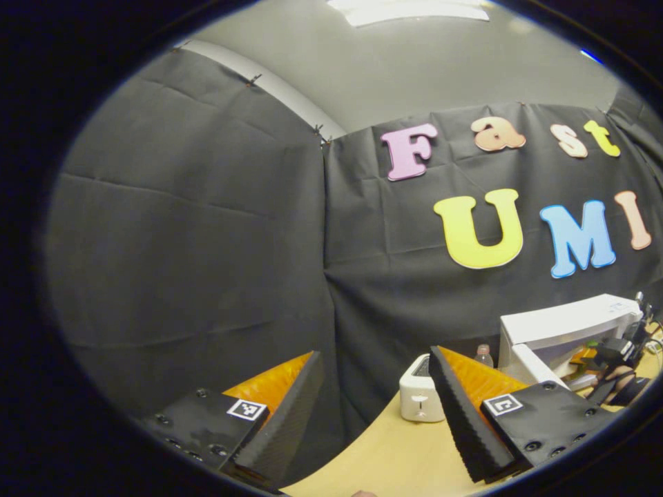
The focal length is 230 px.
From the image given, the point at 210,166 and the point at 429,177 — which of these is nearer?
the point at 210,166

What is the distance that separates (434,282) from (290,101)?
2.293 metres

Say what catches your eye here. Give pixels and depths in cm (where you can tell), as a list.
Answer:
- small bottle [483, 355]: 42.1 cm
- microwave [567, 322]
- white toaster [417, 397]: 38.9 cm

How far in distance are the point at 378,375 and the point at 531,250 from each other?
0.871m

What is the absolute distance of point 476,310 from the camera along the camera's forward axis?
64.1cm

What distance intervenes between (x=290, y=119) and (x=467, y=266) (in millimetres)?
1156

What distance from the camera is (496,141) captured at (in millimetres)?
696

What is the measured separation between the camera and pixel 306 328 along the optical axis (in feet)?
2.504

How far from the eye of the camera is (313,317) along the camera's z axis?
80.6cm

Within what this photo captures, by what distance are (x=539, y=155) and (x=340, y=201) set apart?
0.999 meters

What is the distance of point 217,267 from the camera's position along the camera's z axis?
578 millimetres

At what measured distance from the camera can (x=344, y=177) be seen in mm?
1081

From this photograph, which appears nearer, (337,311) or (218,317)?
(218,317)

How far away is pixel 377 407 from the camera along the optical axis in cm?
81.0

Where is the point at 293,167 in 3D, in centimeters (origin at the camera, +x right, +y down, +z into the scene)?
(-18.3, -41.3, 93.5)

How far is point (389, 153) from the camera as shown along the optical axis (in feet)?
3.267

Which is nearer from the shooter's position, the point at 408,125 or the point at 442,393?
the point at 442,393

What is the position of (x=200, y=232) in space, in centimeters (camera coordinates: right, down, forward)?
(-38.1, -5.3, 55.7)
